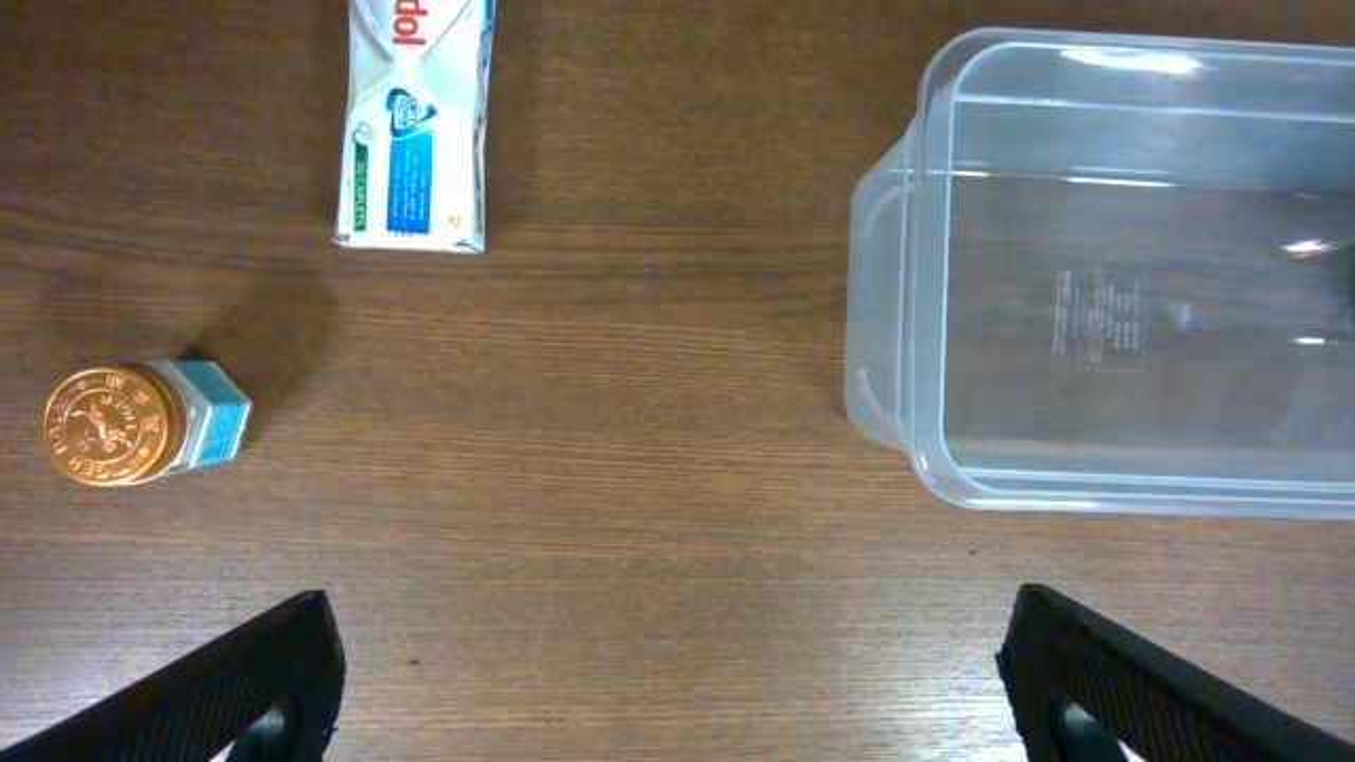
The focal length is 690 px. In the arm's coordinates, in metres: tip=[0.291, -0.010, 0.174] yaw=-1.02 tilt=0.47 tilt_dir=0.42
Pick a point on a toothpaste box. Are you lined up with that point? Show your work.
Toothpaste box: pixel (411, 187)
Spot straight below the gripper: (648, 470)
Gap right in the image ≈ -0.085 m
Gap up in the image ≈ 0.103 m
Image right, in the arm's axes = (cos(yaw), sin(yaw)) = (cos(-1.02), sin(-1.02)) = (0.523, -0.852)
Image up, in the arm's axes = (-sin(yaw), cos(yaw)) = (0.852, 0.523)
Move = gap right × image right + gap up × image up = -0.085 × (0.523, -0.852) + 0.103 × (0.852, 0.523) = (0.043, 0.126) m
Target = tip + move = (0.291, -0.010) + (0.043, 0.126) = (0.334, 0.116) m
Length of the move = √(0.043² + 0.126²) = 0.133 m
Lined up (within 0.02 m)? 0.133 ≥ 0.02, so no
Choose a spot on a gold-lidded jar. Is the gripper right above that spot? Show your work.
Gold-lidded jar: pixel (115, 420)
Spot straight below the gripper: (648, 470)
Gap right in the image ≈ -0.169 m
Gap up in the image ≈ 0.021 m
Image right, in the arm's axes = (cos(yaw), sin(yaw)) = (cos(-1.02), sin(-1.02)) = (0.523, -0.852)
Image up, in the arm's axes = (-sin(yaw), cos(yaw)) = (0.852, 0.523)
Move = gap right × image right + gap up × image up = -0.169 × (0.523, -0.852) + 0.021 × (0.852, 0.523) = (-0.070, 0.155) m
Target = tip + move = (0.291, -0.010) + (-0.070, 0.155) = (0.221, 0.145) m
Length of the move = √((-0.070)² + 0.155²) = 0.170 m
Lined up (within 0.02 m)? 0.170 ≥ 0.02, so no
